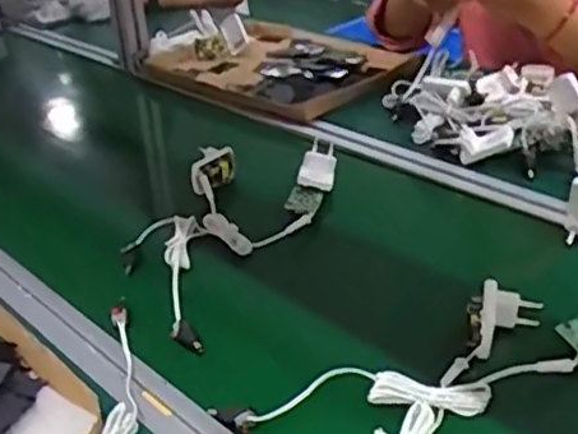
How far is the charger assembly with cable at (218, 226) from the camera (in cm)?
78.0
